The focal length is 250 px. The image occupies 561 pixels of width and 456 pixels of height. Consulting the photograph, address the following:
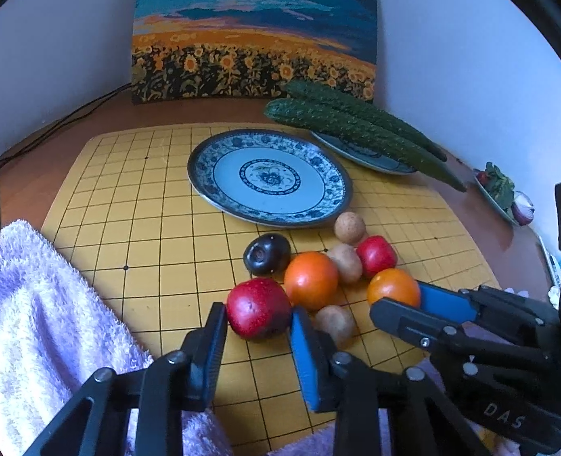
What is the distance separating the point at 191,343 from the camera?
82 millimetres

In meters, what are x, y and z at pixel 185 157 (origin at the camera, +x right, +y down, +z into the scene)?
(-0.095, -0.073, 0.229)

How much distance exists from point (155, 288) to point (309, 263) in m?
0.093

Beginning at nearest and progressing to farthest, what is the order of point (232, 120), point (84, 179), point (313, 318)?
point (313, 318) → point (84, 179) → point (232, 120)

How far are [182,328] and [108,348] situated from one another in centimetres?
4.4

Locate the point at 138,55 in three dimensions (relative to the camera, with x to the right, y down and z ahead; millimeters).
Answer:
(-224, -298, 286)

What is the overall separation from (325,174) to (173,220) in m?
0.151

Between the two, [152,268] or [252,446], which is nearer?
[252,446]

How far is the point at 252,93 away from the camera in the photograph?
15.58 inches

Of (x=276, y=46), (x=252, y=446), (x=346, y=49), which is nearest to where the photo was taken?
(x=252, y=446)

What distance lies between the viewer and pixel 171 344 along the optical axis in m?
0.112

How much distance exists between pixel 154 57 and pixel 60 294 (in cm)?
39.2

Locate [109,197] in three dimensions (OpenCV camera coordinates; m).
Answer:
(-0.145, -0.029, 0.174)

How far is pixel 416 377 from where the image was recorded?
0.062m

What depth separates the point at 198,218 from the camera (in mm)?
178

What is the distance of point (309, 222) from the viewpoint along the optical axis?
0.580ft

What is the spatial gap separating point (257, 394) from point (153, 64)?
0.459m

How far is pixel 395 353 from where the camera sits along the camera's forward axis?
0.135 meters

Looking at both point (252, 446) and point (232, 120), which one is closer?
point (252, 446)

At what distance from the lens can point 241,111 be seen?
34.6 centimetres

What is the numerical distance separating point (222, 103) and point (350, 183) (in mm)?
268

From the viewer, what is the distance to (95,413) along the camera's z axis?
3.9 centimetres

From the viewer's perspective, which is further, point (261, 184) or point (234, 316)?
point (261, 184)
